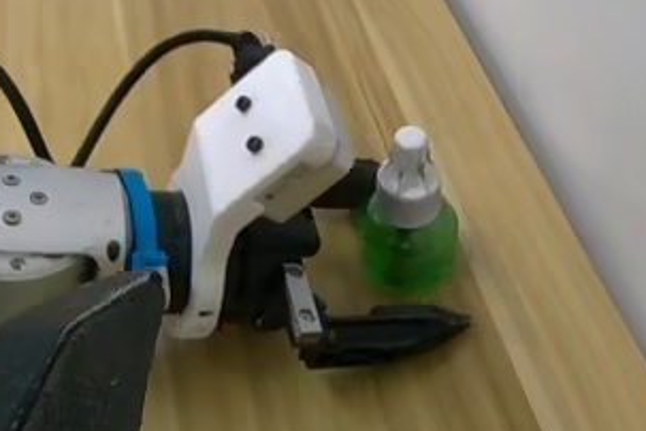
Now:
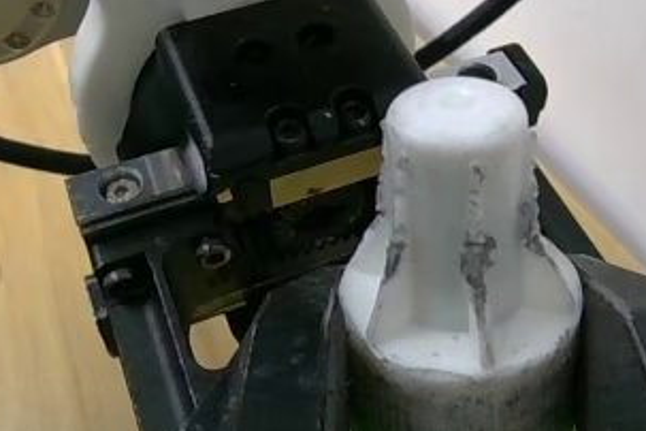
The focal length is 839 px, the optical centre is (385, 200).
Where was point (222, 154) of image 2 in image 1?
moved
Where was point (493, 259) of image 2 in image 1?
moved
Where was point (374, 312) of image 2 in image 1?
moved
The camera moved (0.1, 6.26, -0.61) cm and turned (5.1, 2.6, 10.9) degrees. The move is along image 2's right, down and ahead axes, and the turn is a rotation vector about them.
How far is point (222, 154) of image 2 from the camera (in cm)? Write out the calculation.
In image 1: it moved, so can't triangulate
Estimated depth ≈ 12.4 cm
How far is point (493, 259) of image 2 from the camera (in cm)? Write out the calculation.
In image 1: it moved, so can't triangulate
Estimated depth ≈ 8.2 cm
